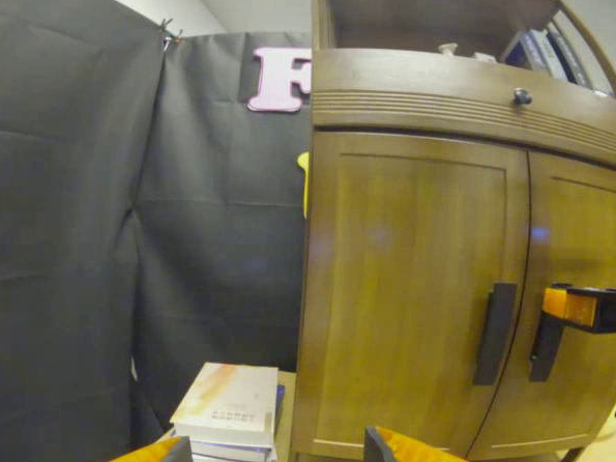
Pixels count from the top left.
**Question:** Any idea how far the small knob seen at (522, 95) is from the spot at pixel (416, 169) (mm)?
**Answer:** It's about 218 millimeters.

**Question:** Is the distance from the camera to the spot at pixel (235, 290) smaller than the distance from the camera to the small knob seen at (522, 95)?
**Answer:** No.

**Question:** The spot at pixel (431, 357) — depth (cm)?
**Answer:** The depth is 39.3 centimeters.

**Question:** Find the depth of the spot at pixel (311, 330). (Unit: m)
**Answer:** It's roughly 0.415 meters from the lens.

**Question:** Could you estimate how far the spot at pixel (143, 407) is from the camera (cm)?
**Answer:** 81.7 centimeters, roughly.

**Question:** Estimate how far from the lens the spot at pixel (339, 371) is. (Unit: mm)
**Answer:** That's 409 millimeters.

